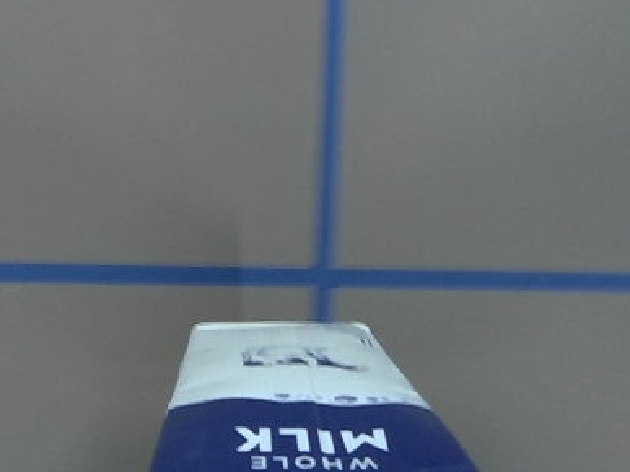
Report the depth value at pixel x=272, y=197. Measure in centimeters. About 39.8 centimeters.
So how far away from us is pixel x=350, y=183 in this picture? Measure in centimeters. About 40.4 centimeters.
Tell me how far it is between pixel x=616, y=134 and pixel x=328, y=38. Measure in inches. About 6.6 inches.
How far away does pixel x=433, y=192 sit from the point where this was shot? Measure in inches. About 16.2 inches.
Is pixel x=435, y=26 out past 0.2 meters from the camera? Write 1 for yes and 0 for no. 1
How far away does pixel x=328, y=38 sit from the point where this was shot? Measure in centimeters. About 40.3 centimeters.
